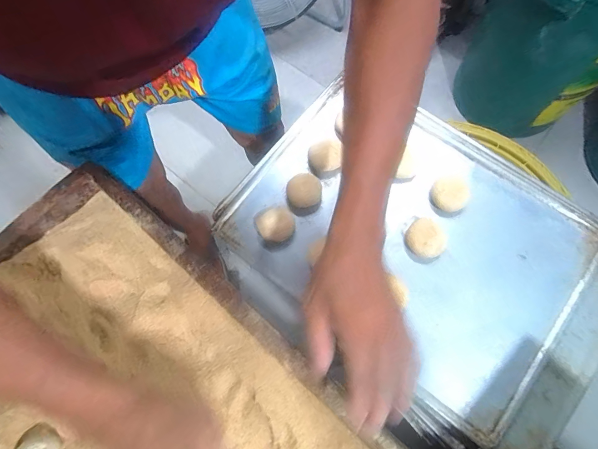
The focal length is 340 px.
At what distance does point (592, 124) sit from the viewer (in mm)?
1105

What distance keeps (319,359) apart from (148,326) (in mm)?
222

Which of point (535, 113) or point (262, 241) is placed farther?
point (535, 113)

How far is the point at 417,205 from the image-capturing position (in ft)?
1.602

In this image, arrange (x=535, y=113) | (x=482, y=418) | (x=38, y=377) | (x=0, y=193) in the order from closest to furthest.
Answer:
1. (x=38, y=377)
2. (x=482, y=418)
3. (x=535, y=113)
4. (x=0, y=193)

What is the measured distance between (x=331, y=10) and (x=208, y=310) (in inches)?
49.77

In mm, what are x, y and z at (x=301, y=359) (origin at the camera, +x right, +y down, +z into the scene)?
(3, 148, 370)

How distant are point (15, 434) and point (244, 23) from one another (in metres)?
0.589

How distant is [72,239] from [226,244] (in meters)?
0.199

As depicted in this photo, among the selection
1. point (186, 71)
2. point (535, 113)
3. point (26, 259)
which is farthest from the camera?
point (535, 113)

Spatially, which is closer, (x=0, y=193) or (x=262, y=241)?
(x=262, y=241)

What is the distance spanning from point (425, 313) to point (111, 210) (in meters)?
0.442

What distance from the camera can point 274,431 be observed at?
13.97 inches

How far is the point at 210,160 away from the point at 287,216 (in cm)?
73.2

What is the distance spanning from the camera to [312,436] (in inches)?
13.98

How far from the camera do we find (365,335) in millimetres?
285

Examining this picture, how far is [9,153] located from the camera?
4.107 feet

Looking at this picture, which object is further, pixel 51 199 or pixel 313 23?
pixel 313 23

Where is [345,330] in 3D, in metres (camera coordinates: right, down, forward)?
(0.041, 0.091, 0.291)

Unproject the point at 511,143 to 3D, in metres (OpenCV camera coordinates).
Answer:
(0.358, -0.135, 0.567)

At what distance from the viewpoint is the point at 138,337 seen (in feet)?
1.343

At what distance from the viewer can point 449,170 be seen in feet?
1.602

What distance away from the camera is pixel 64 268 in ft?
1.434
